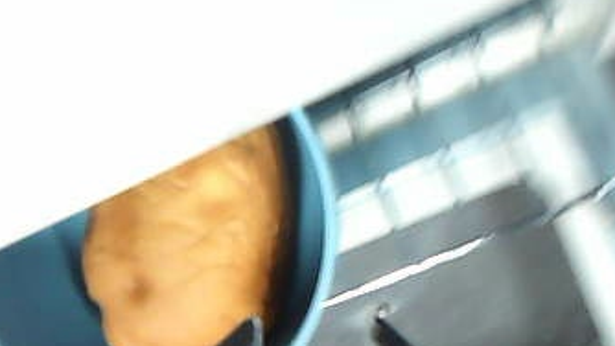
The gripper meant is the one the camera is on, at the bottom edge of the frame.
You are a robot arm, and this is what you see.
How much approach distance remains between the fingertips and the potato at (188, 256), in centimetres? 9.9 cm or so.
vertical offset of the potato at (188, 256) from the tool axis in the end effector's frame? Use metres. Move the gripper 0.035 m down.
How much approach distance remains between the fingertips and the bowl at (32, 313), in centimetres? 11.3 cm or so.
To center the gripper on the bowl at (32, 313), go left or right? The answer is left.
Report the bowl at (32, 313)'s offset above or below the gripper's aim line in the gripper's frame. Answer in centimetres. Move 6.2 cm down.
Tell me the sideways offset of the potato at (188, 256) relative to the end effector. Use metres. Close to 0.038 m to the left.
